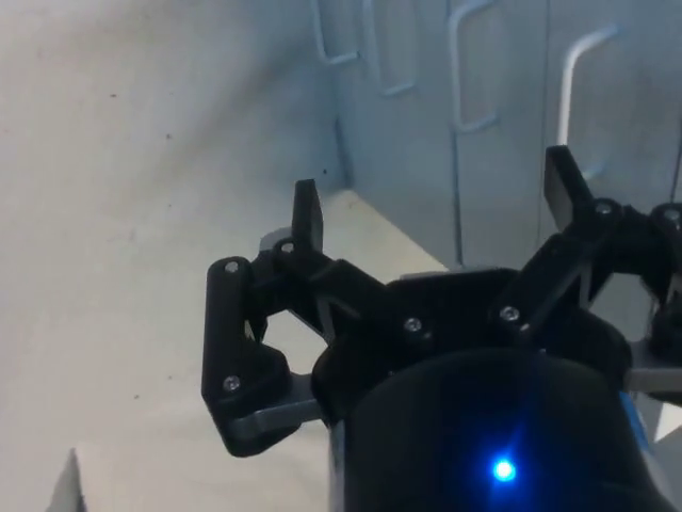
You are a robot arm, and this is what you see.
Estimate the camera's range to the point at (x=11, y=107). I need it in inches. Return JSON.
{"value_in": 17.3}
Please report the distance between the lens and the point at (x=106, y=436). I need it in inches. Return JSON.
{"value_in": 24.0}
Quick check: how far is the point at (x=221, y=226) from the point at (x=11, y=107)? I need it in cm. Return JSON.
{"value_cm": 18.3}
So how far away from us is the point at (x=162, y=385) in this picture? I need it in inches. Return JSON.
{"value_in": 24.1}
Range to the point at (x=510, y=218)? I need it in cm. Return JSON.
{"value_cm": 36.7}
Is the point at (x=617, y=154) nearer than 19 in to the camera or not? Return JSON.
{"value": true}
